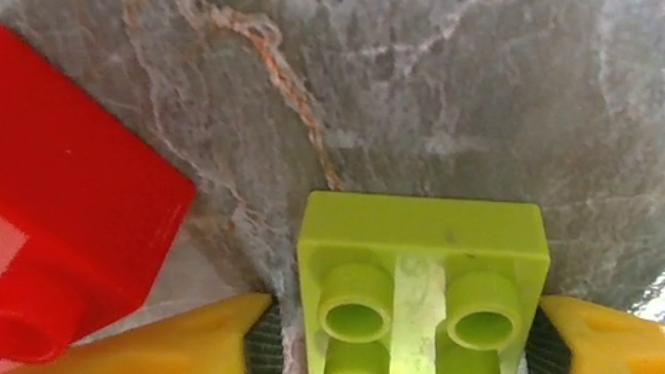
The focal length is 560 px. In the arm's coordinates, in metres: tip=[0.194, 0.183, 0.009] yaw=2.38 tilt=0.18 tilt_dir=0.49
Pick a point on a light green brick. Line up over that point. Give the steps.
Light green brick: pixel (420, 255)
Where the gripper would land: (406, 317)
Offset right in the image ≈ 0.002 m
Offset up in the image ≈ 0.027 m
Image right, in the arm's axes = (cos(yaw), sin(yaw)) = (cos(2.38), sin(2.38)) = (-0.724, 0.690)
Image up, in the arm's axes = (-sin(yaw), cos(yaw)) = (-0.690, -0.724)
Move = offset right × image right + offset up × image up = 0.002 × (-0.724, 0.690) + 0.027 × (-0.690, -0.724) = (-0.020, -0.018) m
Goal = tip + move = (0.194, 0.183) + (-0.020, -0.018) = (0.174, 0.165) m
Distance to move = √((-0.020)² + (-0.018)²) = 0.027 m
Lined up already (within 0.02 m)? 0.027 ≥ 0.02, so no
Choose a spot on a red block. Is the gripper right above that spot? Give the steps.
Red block: pixel (40, 198)
Where the gripper would land: (406, 317)
Offset right in the image ≈ -0.039 m
Offset up in the image ≈ 0.041 m
Image right, in the arm's axes = (cos(yaw), sin(yaw)) = (cos(2.38), sin(2.38)) = (-0.724, 0.690)
Image up, in the arm's axes = (-sin(yaw), cos(yaw)) = (-0.690, -0.724)
Move = offset right × image right + offset up × image up = -0.039 × (-0.724, 0.690) + 0.041 × (-0.690, -0.724) = (0.000, -0.057) m
Goal = tip + move = (0.194, 0.183) + (0.000, -0.057) = (0.194, 0.126) m
Distance to move = √(0.000² + (-0.057)²) = 0.057 m
Lined up (within 0.02 m)? 0.057 ≥ 0.02, so no
